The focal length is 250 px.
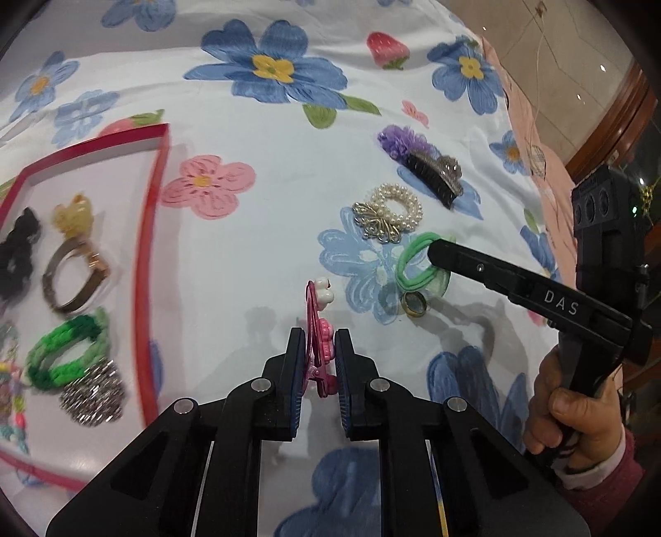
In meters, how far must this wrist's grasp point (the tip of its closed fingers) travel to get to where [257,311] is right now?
0.044

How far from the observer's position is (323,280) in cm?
13.4

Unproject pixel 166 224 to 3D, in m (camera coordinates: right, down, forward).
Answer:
(-0.112, -0.035, 0.162)

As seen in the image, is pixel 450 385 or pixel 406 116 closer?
pixel 450 385

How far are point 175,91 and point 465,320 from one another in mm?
424

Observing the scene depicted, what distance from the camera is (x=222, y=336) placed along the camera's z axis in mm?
137

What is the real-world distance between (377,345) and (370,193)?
152 mm

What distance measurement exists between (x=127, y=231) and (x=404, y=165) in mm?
326

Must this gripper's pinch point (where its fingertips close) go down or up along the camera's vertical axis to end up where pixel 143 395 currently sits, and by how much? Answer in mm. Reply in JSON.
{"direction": "down", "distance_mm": 23}

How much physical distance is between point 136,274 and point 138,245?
1.9 cm

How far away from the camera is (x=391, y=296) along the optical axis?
19.0 centimetres

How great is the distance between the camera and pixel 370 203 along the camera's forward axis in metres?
0.234

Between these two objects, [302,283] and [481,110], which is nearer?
[302,283]

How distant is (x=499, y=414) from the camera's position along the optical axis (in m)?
0.147

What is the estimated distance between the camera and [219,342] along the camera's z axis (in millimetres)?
134

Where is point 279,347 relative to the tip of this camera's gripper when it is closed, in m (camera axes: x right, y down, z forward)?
(-0.023, 0.010, 0.013)

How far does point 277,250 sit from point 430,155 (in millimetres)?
267

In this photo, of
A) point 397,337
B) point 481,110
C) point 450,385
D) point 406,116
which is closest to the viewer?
point 450,385

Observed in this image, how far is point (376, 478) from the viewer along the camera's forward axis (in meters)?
0.100

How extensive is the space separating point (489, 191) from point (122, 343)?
0.563m

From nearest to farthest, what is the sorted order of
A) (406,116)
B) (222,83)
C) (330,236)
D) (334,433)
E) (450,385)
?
(334,433) < (450,385) < (330,236) < (222,83) < (406,116)

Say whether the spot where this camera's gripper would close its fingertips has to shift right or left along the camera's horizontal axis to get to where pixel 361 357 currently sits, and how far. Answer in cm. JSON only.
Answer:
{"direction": "right", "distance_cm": 1.7}

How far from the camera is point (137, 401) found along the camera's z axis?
100 mm

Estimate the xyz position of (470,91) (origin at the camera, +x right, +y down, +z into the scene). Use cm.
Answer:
(38.9, -46.1, 44.1)

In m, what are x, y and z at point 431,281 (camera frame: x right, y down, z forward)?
(0.081, 0.007, 0.171)

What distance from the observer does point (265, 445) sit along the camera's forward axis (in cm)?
10.8

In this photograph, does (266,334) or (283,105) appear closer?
(266,334)
